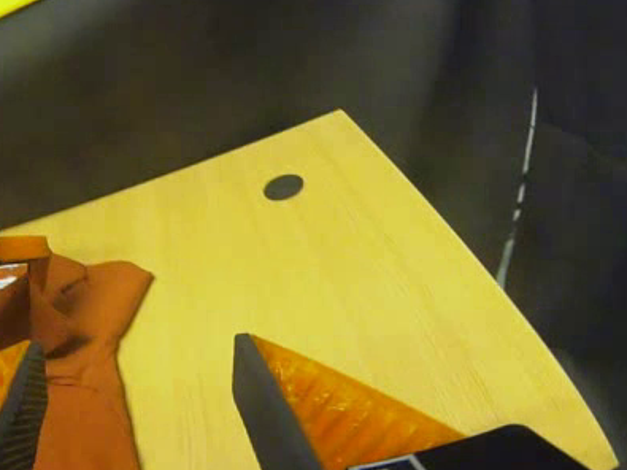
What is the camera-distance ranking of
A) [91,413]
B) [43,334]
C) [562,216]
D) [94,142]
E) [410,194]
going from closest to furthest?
[91,413] < [43,334] < [410,194] < [94,142] < [562,216]

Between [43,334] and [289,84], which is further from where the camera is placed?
[289,84]

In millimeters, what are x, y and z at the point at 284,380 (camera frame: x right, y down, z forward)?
(-5, 45, 137)

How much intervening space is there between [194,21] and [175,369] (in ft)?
1.604

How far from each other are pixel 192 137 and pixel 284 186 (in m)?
0.181

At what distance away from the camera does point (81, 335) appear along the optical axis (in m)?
0.509

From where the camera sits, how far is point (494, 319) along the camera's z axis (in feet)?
1.419

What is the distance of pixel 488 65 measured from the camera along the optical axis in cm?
82.9

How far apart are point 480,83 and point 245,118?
43.3 cm

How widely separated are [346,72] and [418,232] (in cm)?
34.3

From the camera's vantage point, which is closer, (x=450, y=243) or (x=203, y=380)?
(x=203, y=380)

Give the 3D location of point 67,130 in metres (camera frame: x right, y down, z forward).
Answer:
(-0.347, -0.164, 0.650)

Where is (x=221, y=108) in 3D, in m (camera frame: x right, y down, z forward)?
(-0.131, -0.207, 0.713)

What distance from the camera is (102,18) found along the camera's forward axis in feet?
1.812

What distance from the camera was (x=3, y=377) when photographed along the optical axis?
0.389ft

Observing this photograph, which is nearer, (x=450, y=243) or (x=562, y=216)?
(x=450, y=243)

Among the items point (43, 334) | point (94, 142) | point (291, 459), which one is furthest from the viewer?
point (94, 142)

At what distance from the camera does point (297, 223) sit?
605 mm

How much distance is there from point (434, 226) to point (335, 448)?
0.457 meters

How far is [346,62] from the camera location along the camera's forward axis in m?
0.734

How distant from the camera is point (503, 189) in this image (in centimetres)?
101.2

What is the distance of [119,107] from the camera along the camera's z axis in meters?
0.653

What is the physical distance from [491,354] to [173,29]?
0.573 m
